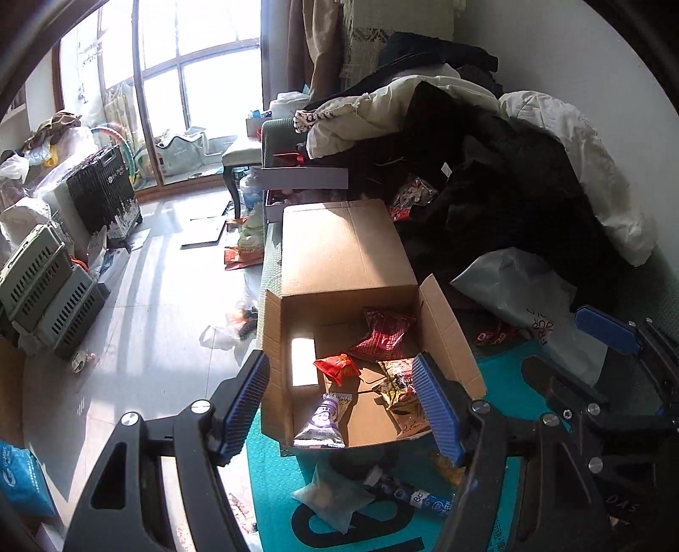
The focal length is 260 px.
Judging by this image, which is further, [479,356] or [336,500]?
[479,356]

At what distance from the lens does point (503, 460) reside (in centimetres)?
4.9

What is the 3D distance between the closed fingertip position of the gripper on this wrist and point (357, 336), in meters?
0.334

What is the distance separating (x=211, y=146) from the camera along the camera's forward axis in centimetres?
212.3

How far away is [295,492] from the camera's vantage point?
270mm

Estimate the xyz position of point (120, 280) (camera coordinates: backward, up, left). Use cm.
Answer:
(-107.9, 3.8, 122.0)

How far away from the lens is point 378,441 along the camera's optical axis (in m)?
0.332

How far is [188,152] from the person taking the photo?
1.899 metres

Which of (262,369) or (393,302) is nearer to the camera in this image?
(262,369)

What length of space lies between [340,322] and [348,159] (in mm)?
409

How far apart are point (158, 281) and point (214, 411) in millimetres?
1334

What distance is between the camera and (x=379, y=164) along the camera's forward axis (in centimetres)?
60.4

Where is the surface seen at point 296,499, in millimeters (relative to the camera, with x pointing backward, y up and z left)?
(-267, -293, 58)

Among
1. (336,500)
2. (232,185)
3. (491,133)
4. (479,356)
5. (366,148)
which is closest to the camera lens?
(336,500)

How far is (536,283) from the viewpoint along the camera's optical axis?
41.7 centimetres

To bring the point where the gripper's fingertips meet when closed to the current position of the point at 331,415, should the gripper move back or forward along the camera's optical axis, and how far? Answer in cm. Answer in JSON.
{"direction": "forward", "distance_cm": 18.2}

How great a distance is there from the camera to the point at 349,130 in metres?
0.531

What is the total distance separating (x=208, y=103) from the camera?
192.7cm

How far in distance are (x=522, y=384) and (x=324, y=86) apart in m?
1.238

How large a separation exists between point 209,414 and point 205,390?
0.864 m

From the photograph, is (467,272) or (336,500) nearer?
(336,500)

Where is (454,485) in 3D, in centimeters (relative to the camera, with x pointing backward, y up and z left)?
(-26.0, -27.8, -16.3)

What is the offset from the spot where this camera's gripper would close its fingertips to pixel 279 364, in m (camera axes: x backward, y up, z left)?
(-0.195, -0.067, 0.077)

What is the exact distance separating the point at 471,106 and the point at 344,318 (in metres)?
0.526

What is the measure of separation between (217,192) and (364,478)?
192.7 centimetres

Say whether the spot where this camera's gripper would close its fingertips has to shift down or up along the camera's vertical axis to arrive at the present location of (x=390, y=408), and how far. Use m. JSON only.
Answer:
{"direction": "down", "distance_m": 0.135}

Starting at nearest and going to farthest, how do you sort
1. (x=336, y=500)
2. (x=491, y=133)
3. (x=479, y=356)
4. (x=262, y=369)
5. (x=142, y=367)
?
(x=262, y=369)
(x=336, y=500)
(x=491, y=133)
(x=479, y=356)
(x=142, y=367)
